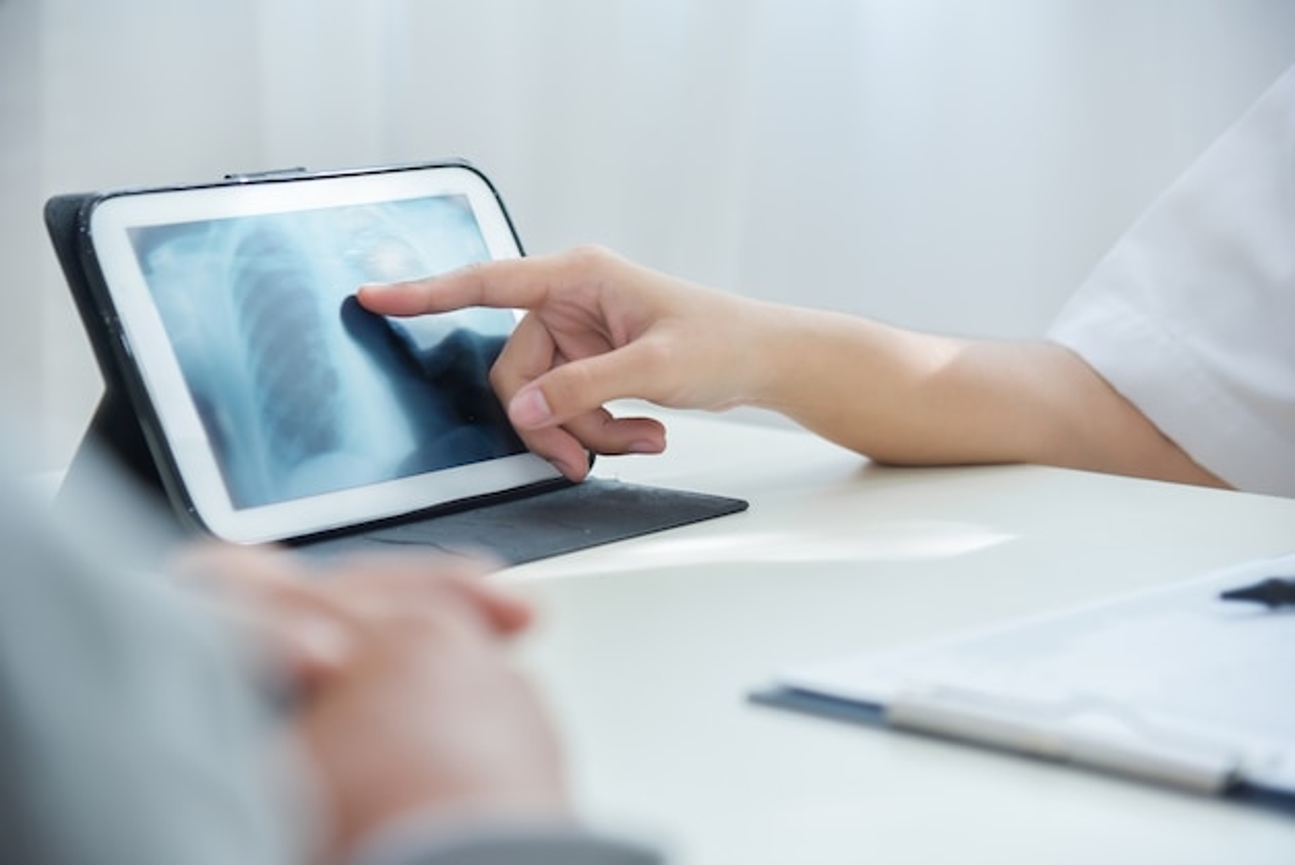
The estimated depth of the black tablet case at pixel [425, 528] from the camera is 1154 millimeters.
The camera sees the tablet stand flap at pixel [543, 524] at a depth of 1163 millimeters.
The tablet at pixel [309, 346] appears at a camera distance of 1149 millimeters.
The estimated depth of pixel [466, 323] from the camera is 1232 millimeters.
